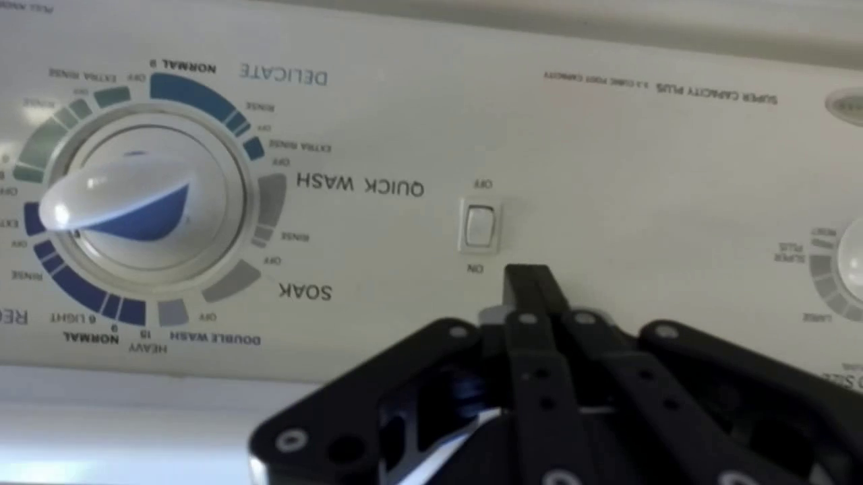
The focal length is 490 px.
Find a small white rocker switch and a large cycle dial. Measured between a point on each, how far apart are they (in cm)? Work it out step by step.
Small white rocker switch: at (479, 225), depth: about 18.7 cm
Large cycle dial: at (144, 199), depth: about 15.1 cm
Offset across the image: about 10.6 cm
Depth offset = 18.7 - 15.1 = 3.6 cm
Total distance = sqrt(offset across the image^2 + depth offset^2) = sqrt(10.6^2 + 3.6^2) = 11.2 cm
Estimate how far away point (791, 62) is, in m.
0.210
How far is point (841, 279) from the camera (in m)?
0.199
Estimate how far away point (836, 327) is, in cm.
19.9
